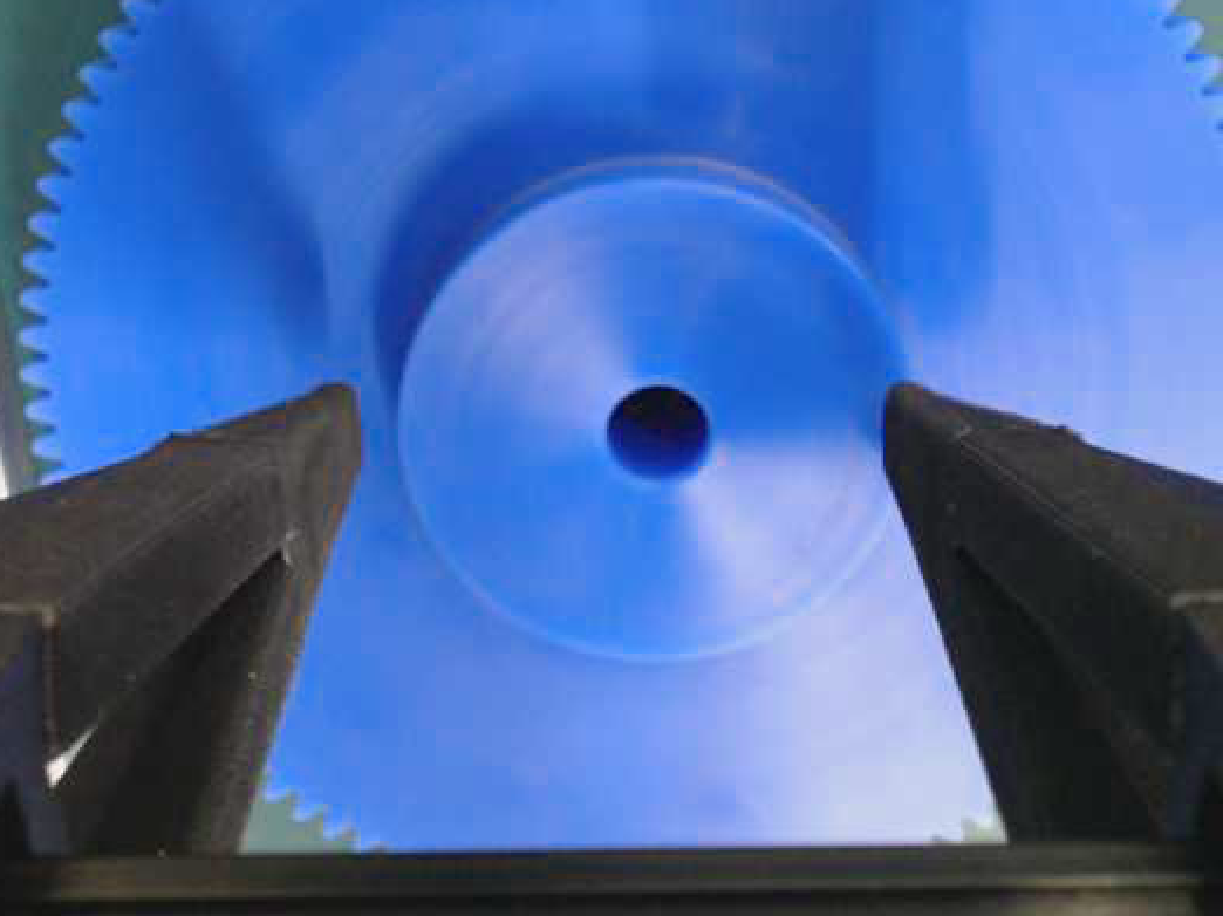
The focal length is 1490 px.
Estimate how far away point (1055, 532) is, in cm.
11.5
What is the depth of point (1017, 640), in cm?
13.6
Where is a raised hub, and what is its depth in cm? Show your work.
Pixel: (652, 415)
Edge pixels: (622, 653), (673, 159)
Apparent size = sqrt((673 - 622)^2 + (653 - 159)^2) = 497 px
True size: about 6.2 cm
Depth = focal length * true size / apparent size = 1490 * 6.2 / 497 = 18.6 cm
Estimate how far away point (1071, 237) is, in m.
0.182
